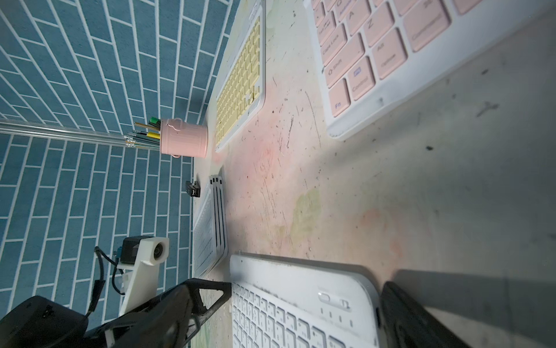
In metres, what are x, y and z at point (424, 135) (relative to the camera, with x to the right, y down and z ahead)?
(0.064, -0.018, 0.086)

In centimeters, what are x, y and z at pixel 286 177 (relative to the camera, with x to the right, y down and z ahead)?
(0.6, -0.2, 18.2)

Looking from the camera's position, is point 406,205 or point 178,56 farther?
point 178,56

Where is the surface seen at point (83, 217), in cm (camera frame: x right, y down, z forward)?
(-67.8, 11.8, 67.0)

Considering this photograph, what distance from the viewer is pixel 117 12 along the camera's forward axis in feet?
1.234

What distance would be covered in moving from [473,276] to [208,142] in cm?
57.4

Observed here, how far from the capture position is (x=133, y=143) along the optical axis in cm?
52.7

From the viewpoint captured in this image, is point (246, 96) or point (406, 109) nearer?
point (406, 109)

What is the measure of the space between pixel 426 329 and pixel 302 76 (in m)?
0.169

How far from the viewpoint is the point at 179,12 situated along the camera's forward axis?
38.5 centimetres

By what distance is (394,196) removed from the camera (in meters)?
0.096

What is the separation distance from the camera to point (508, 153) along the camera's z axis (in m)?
0.065

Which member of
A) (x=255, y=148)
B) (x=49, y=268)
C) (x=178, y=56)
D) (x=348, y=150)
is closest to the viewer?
(x=348, y=150)

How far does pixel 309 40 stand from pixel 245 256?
0.235 m

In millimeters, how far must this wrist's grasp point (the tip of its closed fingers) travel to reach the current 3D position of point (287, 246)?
82

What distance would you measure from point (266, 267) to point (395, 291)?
0.457 feet

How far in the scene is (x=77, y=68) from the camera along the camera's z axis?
476 mm

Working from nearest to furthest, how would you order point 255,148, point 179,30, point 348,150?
point 348,150 → point 255,148 → point 179,30

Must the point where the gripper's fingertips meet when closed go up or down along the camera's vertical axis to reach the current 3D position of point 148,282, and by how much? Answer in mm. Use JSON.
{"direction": "down", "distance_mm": 70}

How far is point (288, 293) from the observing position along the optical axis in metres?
0.165

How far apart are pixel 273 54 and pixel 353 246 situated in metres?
0.205

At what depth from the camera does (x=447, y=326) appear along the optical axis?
76 millimetres

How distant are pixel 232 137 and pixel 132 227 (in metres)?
0.654

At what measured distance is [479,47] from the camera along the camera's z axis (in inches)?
2.75

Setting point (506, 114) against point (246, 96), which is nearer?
point (506, 114)

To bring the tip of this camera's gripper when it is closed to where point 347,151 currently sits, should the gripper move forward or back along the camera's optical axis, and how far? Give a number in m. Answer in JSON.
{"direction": "forward", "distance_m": 0.027}

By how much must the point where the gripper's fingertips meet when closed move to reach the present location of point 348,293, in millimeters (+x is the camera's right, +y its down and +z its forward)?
(39, 11, 18)
